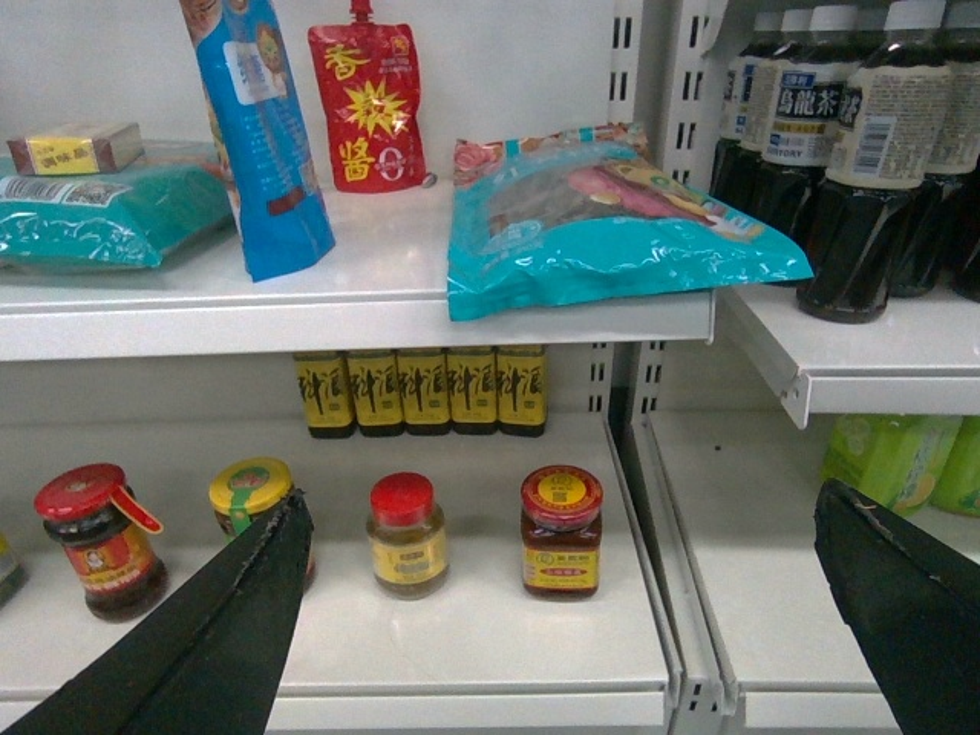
Q: Based on the wrist camera image, which vertical direction must the end effector shift to point directly at the bottle @ x=893, y=111? Answer in a sentence. -> Shift up.
Which direction, left or right, aligns the end effector with the bottle @ x=893, y=111? Tell me briefly. -> Right for the bottle @ x=893, y=111.
How far is the fingertip position from the teal noodle packet @ x=567, y=218? Answer in a sentence. -> Distance is 30.6 cm.
From the fingertips, how far forward (along the gripper axis) is the bottle @ x=893, y=111? Tell me briefly. -> About 35.0 cm along the axis.
